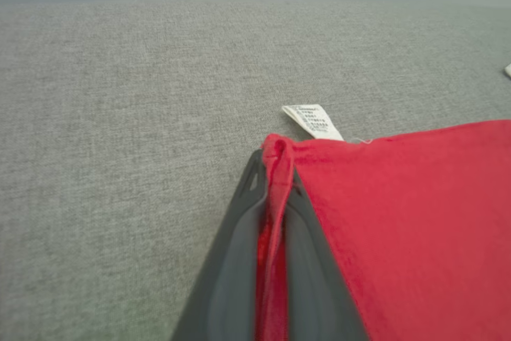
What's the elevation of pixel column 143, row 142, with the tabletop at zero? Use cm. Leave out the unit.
0.0
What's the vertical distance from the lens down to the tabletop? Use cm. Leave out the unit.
10.3
